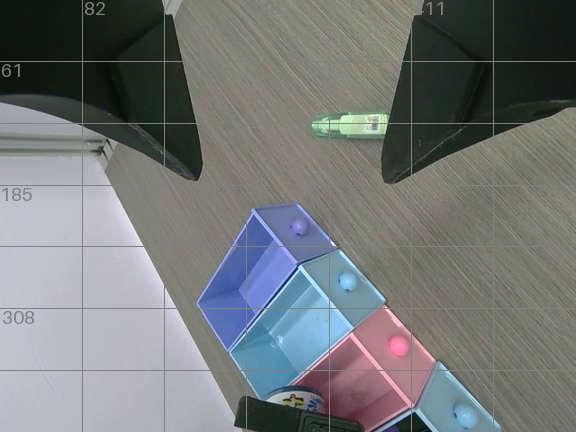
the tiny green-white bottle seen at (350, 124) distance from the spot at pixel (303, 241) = 13cm
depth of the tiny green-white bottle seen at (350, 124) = 35cm
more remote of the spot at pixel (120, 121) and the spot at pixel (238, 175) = the spot at pixel (238, 175)
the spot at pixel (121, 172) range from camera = 65cm
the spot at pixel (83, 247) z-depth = 59cm
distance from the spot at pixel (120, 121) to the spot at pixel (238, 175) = 39cm
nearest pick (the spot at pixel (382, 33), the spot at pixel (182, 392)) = the spot at pixel (382, 33)
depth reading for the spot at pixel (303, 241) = 36cm
